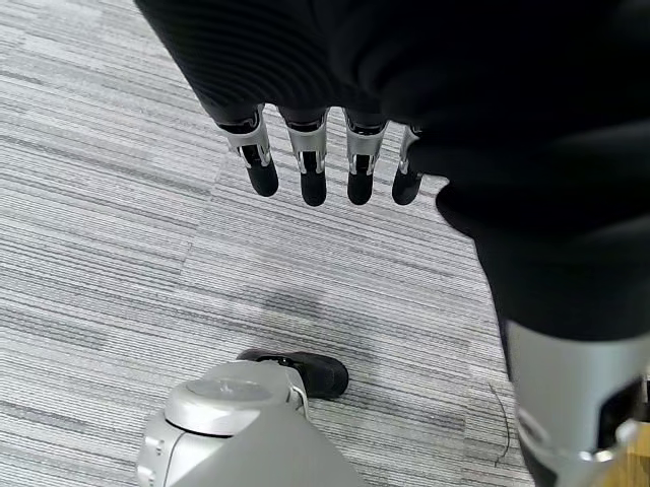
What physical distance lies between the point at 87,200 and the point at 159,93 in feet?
0.807

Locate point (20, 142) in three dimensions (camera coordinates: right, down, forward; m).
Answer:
(-0.545, -0.209, 0.553)

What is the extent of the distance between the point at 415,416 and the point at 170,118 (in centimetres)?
69.9

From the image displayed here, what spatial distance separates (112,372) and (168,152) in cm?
38.7

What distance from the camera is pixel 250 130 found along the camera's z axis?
0.130m

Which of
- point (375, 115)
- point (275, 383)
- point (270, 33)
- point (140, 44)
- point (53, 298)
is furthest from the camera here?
point (140, 44)

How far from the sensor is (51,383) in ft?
1.578

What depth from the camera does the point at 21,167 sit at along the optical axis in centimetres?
54.4

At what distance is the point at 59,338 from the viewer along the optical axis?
49.6 centimetres

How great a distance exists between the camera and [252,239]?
22.43 inches

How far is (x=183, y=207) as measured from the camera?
567 mm

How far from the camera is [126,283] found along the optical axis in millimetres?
526

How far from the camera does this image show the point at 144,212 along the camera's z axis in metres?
0.556

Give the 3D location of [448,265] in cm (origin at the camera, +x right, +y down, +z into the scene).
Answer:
(22.3, 0.7, 61.1)

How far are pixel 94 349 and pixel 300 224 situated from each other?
384mm

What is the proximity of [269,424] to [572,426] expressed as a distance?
0.163 metres

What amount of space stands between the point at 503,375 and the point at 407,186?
52.9 cm

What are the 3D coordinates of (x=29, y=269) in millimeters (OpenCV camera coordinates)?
(-487, 12, 512)

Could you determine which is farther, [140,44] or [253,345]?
[140,44]

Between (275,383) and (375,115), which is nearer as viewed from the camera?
(375,115)

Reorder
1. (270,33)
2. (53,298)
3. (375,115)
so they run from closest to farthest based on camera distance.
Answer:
(270,33) < (375,115) < (53,298)

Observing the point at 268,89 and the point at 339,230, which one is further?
the point at 339,230

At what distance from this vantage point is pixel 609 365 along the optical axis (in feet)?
0.201
